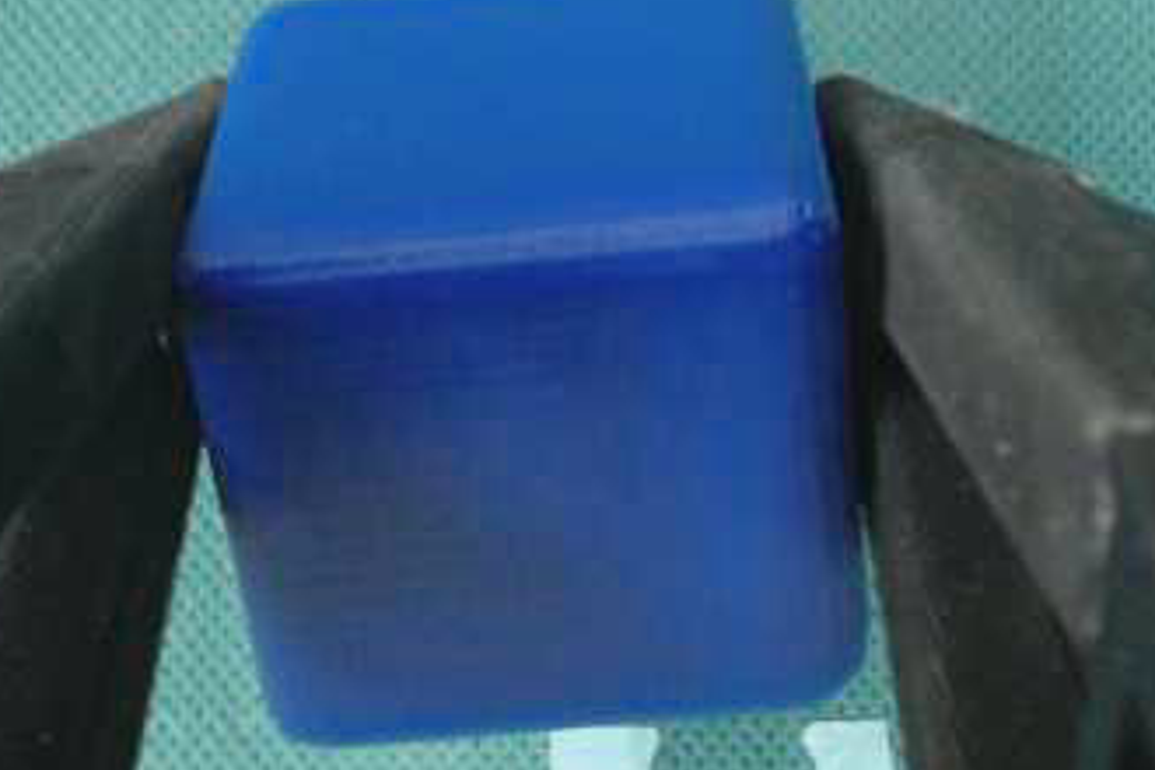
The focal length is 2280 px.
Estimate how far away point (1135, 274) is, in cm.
11.0
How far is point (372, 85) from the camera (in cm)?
14.5
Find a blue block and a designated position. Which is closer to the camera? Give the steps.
Blue block: pixel (523, 348), depth: about 13.3 cm
Designated position: pixel (600, 757), depth: about 19.5 cm
Comparison: 13.3 < 19.5
Closer: blue block
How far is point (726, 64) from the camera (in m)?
0.143
